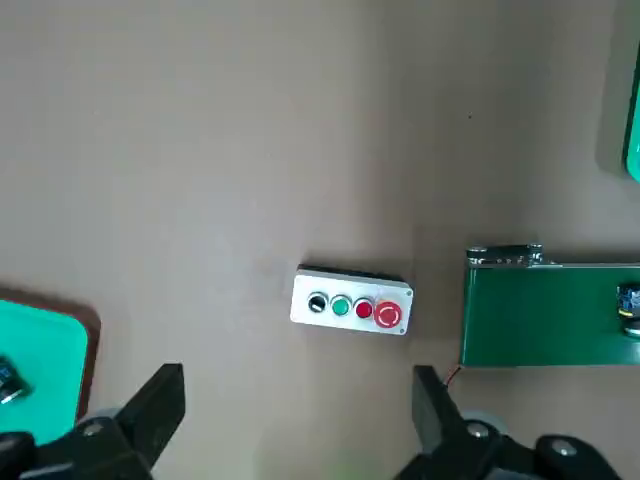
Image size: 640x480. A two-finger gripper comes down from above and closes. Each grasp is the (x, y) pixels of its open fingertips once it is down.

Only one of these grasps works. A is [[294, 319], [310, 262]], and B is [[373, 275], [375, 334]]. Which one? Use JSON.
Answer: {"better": "B", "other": "off_balance"}

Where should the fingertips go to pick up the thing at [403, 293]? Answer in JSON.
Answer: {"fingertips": [[356, 331], [378, 275]]}

